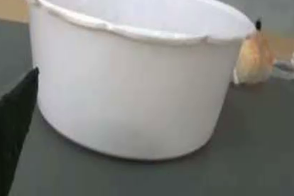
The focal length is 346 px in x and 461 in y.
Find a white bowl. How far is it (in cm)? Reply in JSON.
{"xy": [130, 61], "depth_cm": 24.7}
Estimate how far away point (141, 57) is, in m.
0.24
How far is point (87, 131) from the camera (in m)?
0.28
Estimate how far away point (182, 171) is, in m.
0.29
